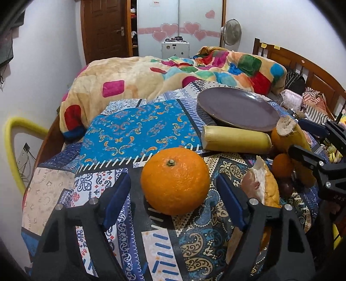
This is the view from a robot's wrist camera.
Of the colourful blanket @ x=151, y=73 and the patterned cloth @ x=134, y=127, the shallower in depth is the patterned cloth.
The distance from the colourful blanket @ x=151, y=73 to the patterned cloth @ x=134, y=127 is 15 inches.
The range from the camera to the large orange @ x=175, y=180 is 4 inches.
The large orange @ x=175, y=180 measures 2 inches across.
